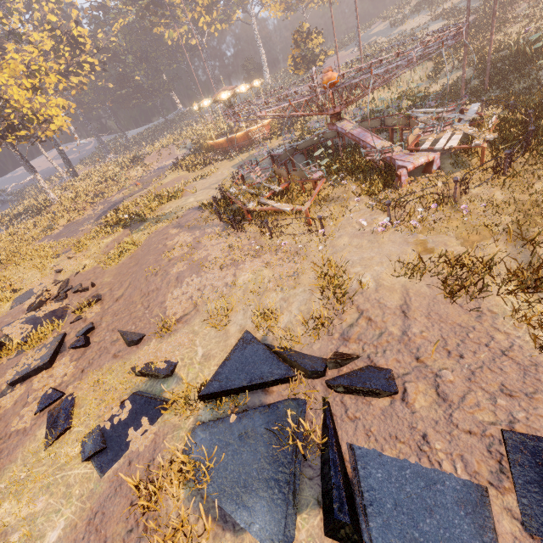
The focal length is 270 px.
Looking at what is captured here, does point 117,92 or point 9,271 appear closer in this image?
point 9,271

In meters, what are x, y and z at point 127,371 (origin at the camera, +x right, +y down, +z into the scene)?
(-3.78, 2.62, 7.14)

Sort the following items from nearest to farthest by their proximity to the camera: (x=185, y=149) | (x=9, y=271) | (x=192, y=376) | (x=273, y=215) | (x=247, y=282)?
(x=192, y=376), (x=247, y=282), (x=273, y=215), (x=9, y=271), (x=185, y=149)

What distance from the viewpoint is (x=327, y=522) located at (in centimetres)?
351

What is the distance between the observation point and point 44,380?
7.86 m

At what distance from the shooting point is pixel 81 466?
5383 millimetres

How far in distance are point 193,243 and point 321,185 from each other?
5.89m

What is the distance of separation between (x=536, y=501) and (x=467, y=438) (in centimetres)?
82

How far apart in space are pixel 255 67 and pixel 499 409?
72211 mm

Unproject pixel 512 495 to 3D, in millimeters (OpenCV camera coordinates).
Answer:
(2921, 2725, 3297)

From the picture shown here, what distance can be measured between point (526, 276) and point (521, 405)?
280 centimetres

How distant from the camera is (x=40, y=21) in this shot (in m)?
49.7

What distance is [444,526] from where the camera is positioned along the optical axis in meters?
3.23

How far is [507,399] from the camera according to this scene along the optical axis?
161 inches

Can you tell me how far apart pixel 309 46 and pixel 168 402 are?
142ft

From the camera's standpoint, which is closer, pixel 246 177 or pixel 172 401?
pixel 172 401

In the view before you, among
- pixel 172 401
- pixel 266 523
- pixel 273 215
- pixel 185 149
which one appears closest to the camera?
pixel 266 523

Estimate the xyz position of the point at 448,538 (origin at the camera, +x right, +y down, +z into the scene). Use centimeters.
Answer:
(205, 308, 314)

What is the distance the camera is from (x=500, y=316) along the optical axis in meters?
5.14

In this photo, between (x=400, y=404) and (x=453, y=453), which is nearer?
(x=453, y=453)

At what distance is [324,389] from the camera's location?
5.08 meters

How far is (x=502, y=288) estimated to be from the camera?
17.9 ft

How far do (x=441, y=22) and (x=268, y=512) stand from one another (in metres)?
51.8
